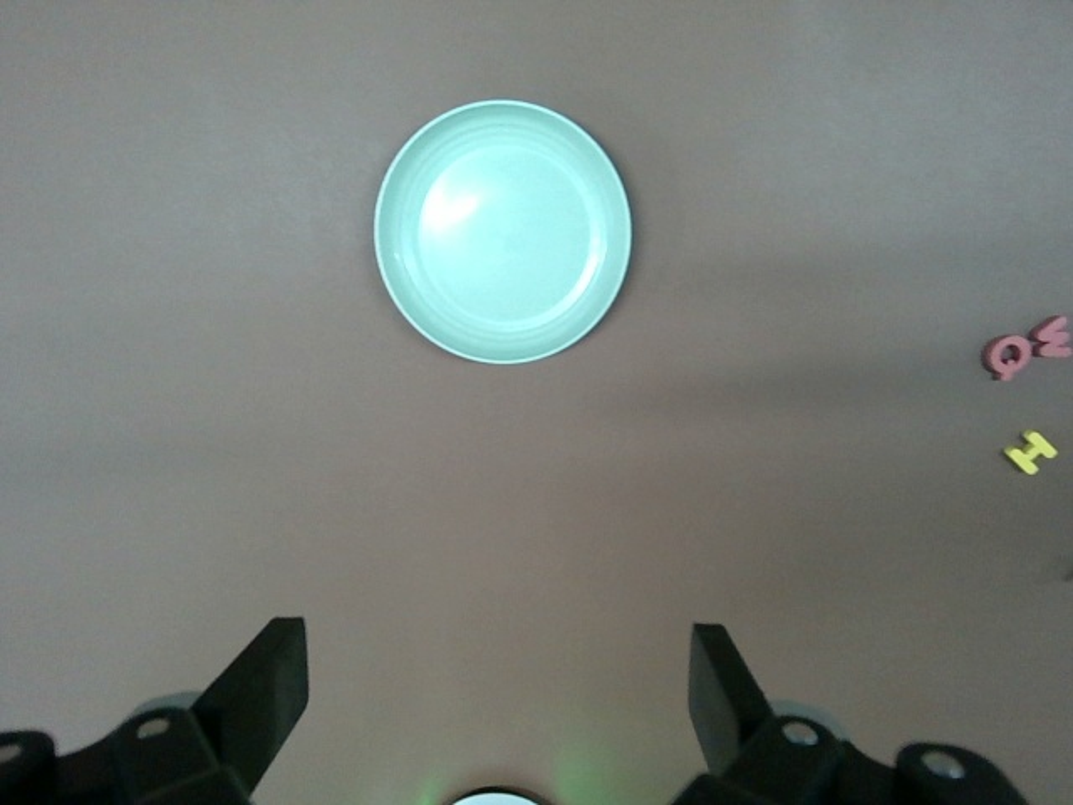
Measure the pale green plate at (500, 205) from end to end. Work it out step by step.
Actual span: about 19.8 cm
Edges: (502, 101), (502, 363)
Span in the image = 363 - 101 = 262 px
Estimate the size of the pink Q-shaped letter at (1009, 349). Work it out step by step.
Actual span: about 3.6 cm
Edges: (990, 369), (1022, 337)
Span in the image = sqrt((1022 - 990)^2 + (369 - 337)^2) = 45 px
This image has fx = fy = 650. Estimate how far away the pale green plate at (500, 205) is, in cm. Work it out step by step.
Distance = focal length * actual span / span in the image = 650 * 19.8 / 262 = 49.1 cm
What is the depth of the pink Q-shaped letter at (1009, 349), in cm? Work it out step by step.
Distance = focal length * actual span / span in the image = 650 * 3.6 / 45 = 52.0 cm
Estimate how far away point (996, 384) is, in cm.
56.1
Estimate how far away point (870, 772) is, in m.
0.103
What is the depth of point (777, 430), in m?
0.572
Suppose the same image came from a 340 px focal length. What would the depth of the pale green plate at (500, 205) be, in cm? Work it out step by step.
Distance = focal length * actual span / span in the image = 340 * 19.8 / 262 = 25.7 cm
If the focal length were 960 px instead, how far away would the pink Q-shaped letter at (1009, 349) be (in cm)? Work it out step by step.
Distance = focal length * actual span / span in the image = 960 * 3.6 / 45 = 76.8 cm
